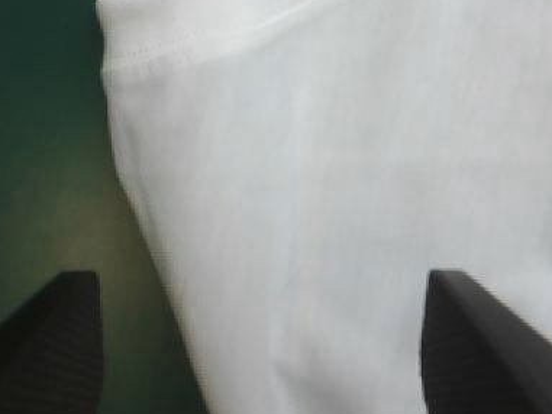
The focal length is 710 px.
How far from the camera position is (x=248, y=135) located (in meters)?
0.200

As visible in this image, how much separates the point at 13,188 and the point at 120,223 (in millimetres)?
36

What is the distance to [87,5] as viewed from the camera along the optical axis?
21.0cm

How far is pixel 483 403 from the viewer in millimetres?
96

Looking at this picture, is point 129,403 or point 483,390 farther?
point 129,403

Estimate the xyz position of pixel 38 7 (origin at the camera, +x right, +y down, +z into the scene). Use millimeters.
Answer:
(-73, -61, 213)

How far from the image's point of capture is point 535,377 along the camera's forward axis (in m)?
0.086

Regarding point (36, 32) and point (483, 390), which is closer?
point (483, 390)

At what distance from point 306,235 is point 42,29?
10.2cm

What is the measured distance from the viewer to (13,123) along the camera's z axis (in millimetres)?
217

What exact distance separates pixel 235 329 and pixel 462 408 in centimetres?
10.5

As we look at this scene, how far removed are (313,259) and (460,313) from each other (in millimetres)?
103

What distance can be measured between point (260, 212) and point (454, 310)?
0.102 meters

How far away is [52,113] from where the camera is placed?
21.5 centimetres

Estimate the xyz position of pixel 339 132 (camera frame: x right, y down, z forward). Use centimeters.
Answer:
(1.8, -2.1, 20.3)

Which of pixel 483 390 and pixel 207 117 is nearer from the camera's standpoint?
pixel 483 390

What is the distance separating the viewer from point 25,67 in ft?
0.706

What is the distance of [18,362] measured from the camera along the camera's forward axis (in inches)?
3.47

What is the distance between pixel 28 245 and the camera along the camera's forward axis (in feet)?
0.713

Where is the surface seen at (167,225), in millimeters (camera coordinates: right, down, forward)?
(-31, 5, 203)

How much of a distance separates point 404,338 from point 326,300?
2.3cm
